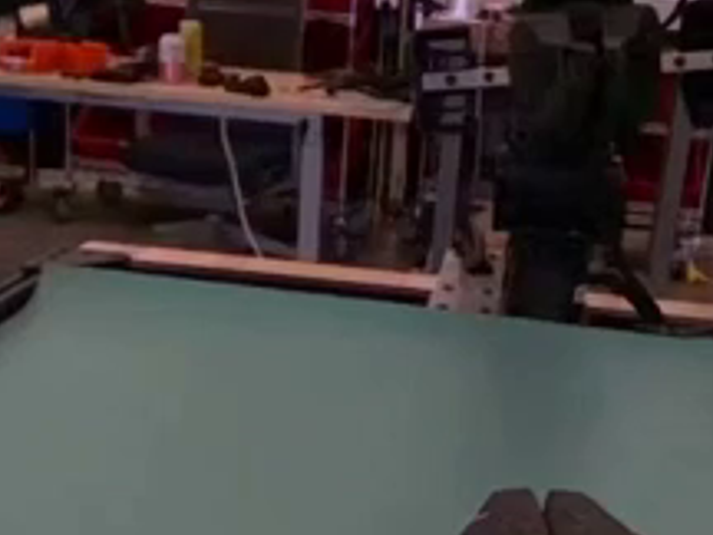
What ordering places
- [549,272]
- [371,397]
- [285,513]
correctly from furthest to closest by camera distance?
[549,272]
[371,397]
[285,513]

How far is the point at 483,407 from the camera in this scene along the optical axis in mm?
626

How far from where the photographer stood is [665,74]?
0.615 m

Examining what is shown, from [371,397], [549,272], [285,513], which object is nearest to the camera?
[285,513]

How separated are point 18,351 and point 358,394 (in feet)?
0.707

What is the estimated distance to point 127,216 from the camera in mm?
4558

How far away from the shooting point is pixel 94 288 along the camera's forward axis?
2.646 feet

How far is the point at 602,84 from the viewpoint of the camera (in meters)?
0.541

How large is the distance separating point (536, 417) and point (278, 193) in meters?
3.205

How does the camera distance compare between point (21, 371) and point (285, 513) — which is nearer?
point (285, 513)

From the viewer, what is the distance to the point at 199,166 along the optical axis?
3.844 m

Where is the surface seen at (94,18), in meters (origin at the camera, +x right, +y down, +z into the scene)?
(-0.831, -0.792, 3.612)

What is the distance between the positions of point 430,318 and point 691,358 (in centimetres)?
18.7

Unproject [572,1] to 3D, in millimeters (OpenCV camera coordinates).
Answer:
(119, -144, 590)

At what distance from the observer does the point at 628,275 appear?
2.600ft

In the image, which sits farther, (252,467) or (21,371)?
(21,371)

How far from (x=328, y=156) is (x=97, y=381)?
2758 mm

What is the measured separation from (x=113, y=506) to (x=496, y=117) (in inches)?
11.66

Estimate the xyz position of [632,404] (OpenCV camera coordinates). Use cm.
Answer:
(17.0, 8.4, 64.0)

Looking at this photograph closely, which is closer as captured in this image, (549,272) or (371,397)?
(371,397)

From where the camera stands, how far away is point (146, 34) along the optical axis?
3979mm

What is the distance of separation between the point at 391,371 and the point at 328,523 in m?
0.194

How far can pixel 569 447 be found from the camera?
579 mm
